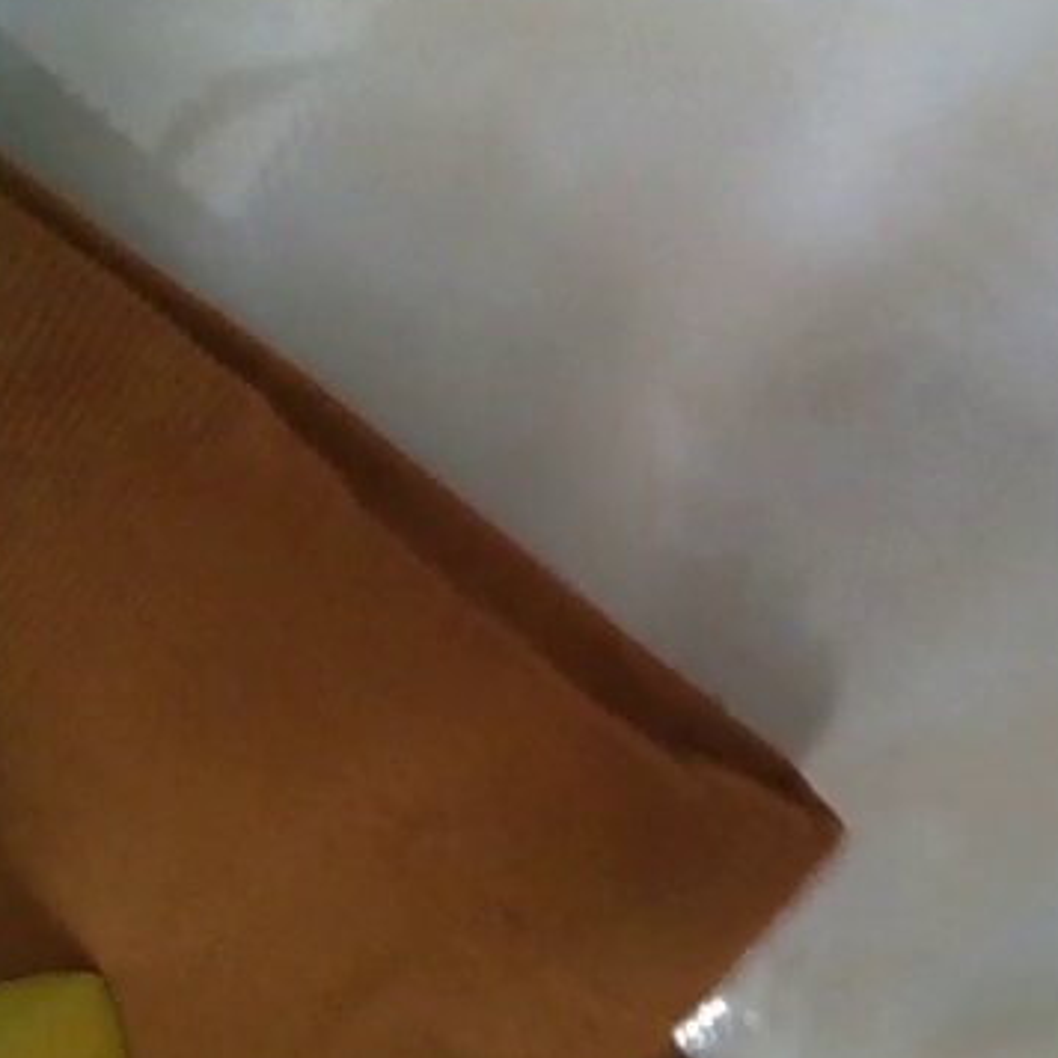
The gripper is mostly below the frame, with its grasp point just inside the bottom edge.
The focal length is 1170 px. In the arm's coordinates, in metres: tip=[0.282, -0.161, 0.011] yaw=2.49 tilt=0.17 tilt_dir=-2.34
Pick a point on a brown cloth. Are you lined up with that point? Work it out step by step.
Brown cloth: at (87, 655)
Where the gripper would land: (634, 1017)
Error right in the image ≈ -0.039 m
Error up in the image ≈ 0.032 m
Image right, in the arm's axes = (cos(yaw), sin(yaw)) = (cos(2.49), sin(2.49)) = (-0.795, 0.606)
Image up, in the arm's axes = (-sin(yaw), cos(yaw)) = (-0.606, -0.795)
Move = error right × image right + error up × image up = -0.039 × (-0.795, 0.606) + 0.032 × (-0.606, -0.795) = (0.012, -0.049) m
New position = tip + move = (0.282, -0.161) + (0.012, -0.049) = (0.294, -0.210) m
Distance to move = √(0.012² + (-0.049)²) = 0.050 m
Lined up (within 0.02 m)? 0.050 ≥ 0.02, so no
